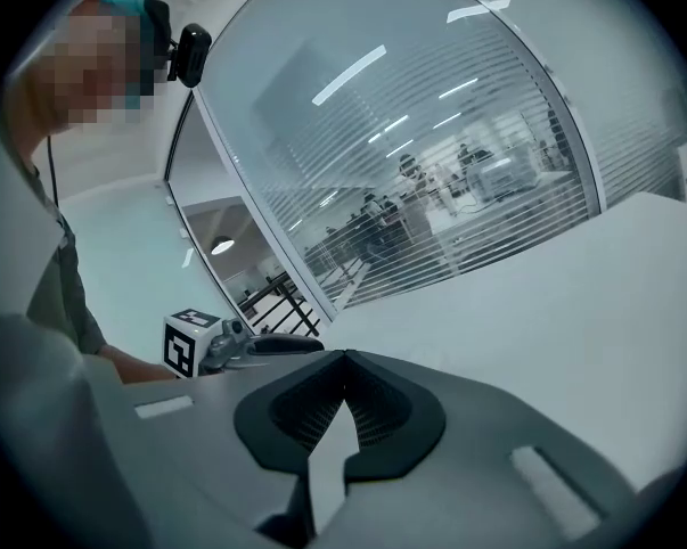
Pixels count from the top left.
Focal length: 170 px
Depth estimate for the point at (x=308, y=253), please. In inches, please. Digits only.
25.5

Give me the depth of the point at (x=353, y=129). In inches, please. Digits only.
15.5

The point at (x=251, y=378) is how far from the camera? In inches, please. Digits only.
2.8

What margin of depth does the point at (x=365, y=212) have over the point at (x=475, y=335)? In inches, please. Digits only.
9.5

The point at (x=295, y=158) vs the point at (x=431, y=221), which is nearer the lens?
point at (x=431, y=221)

